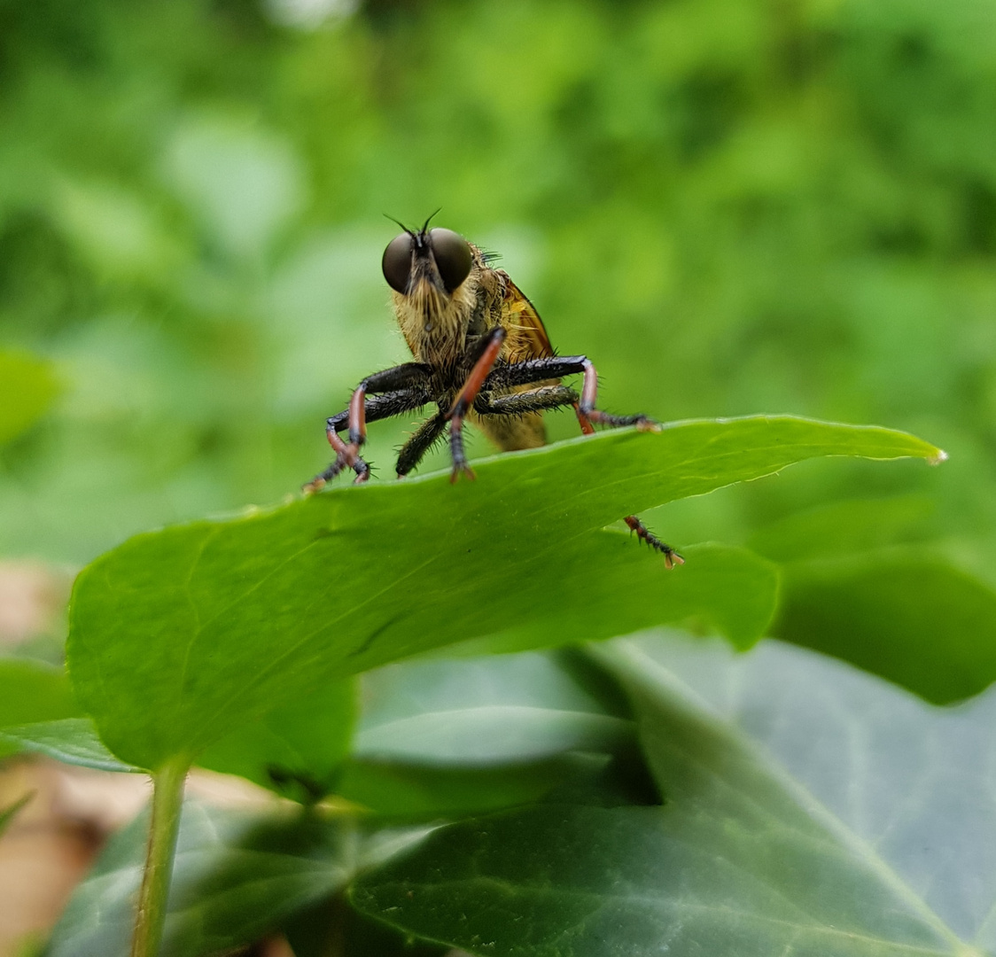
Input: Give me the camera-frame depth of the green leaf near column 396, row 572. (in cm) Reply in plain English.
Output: Roughly 6.3 cm.
